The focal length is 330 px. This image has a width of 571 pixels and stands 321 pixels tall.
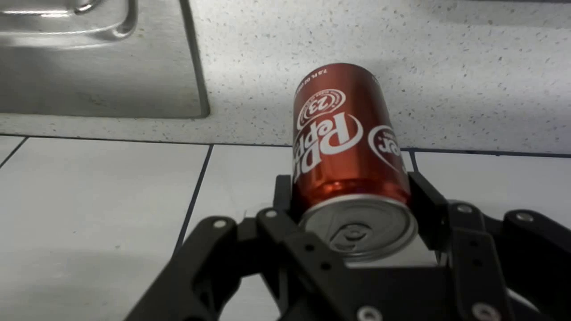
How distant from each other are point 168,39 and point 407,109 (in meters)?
0.208

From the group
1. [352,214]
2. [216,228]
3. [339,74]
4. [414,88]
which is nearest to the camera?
[216,228]

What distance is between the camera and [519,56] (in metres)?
0.247

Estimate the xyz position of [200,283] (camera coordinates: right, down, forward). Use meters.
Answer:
(-0.025, 0.036, 0.092)

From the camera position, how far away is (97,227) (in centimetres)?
27.5

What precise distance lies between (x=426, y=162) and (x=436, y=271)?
0.799ft

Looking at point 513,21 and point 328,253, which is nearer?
point 328,253

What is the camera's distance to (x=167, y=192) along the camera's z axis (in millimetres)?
300

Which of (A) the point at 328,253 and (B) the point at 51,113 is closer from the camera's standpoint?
(A) the point at 328,253

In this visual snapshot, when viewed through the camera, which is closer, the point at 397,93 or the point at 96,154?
the point at 397,93

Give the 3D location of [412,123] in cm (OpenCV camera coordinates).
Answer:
(11.5, -3.1, 30.0)

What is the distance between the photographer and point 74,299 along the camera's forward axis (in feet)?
0.766

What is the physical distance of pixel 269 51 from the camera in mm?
258

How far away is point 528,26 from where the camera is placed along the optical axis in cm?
23.0

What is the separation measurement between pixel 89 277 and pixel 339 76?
23.2 cm

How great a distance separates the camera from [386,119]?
170mm

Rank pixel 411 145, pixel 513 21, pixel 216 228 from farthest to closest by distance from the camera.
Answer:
pixel 411 145, pixel 513 21, pixel 216 228

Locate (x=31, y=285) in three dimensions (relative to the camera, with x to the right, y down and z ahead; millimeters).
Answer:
(-190, 95, 242)

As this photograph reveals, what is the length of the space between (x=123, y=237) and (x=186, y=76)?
0.470 feet

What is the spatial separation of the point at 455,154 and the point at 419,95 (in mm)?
83

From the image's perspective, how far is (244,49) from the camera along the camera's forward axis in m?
0.259

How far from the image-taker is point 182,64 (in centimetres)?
26.9

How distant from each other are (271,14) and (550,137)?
27.5 cm
